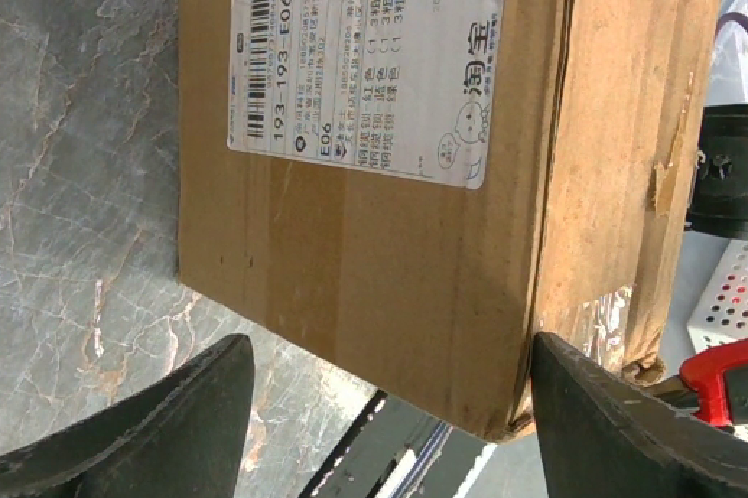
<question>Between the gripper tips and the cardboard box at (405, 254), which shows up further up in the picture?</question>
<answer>the cardboard box at (405, 254)</answer>
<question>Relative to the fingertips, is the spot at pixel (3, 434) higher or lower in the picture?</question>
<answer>lower</answer>
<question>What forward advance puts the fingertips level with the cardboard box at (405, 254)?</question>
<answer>0.8 in</answer>
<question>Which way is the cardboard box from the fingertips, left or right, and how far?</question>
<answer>right 0.2 in</answer>
